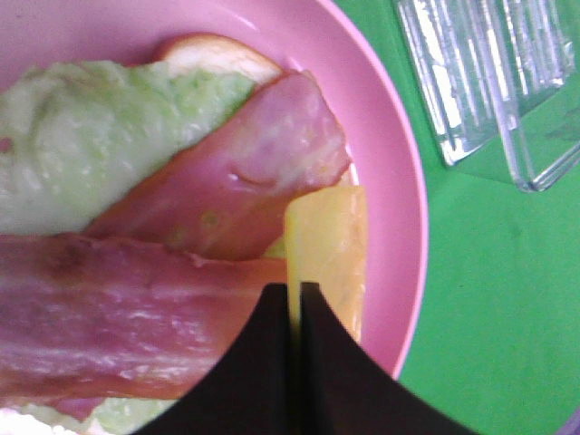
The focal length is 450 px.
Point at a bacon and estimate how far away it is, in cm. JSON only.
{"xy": [214, 204], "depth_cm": 13.9}
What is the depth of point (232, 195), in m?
0.141
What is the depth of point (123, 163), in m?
0.126
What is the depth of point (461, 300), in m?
0.251
